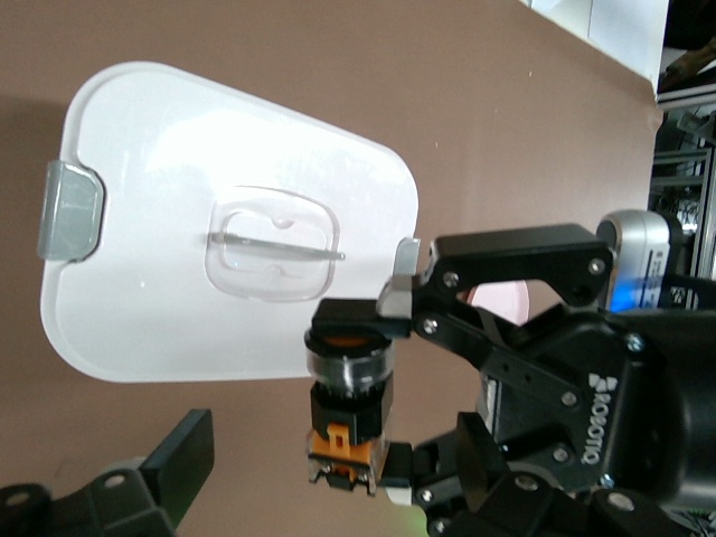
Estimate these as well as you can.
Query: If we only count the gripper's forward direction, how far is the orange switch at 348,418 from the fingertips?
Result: Approximately 1.8 cm
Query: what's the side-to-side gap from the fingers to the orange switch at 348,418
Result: Right: 0.5 cm
